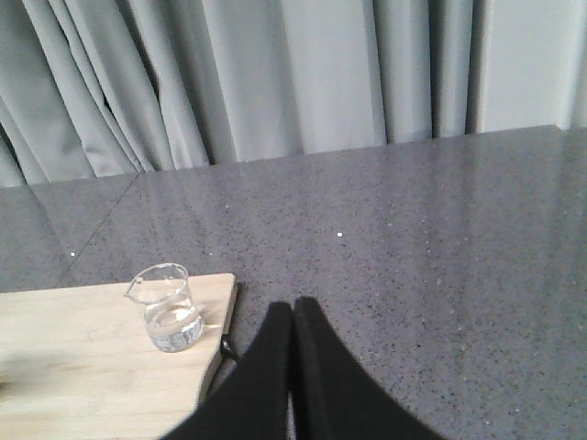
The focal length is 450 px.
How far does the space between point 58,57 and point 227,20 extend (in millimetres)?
259

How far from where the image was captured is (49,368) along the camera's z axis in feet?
1.271

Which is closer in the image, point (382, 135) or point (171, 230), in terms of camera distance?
point (171, 230)

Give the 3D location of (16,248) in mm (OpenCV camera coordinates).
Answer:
(-374, 51, 605)

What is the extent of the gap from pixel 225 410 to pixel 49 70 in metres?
0.796

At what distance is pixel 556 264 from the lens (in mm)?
436

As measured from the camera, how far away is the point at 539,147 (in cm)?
64.6

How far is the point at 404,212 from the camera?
1.811ft

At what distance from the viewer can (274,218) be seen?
582mm

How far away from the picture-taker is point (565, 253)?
447 mm

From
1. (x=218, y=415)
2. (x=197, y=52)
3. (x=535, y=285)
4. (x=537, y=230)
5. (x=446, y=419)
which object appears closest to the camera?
(x=218, y=415)

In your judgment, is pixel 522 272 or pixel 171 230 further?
pixel 171 230

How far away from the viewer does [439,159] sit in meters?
0.659

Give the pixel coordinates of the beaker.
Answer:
(168, 307)

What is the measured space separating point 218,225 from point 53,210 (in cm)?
29.0

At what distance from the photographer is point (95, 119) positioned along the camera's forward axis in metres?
0.716

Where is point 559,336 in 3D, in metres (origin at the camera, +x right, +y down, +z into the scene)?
(0.210, 0.101, 0.363)

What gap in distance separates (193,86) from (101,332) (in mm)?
426
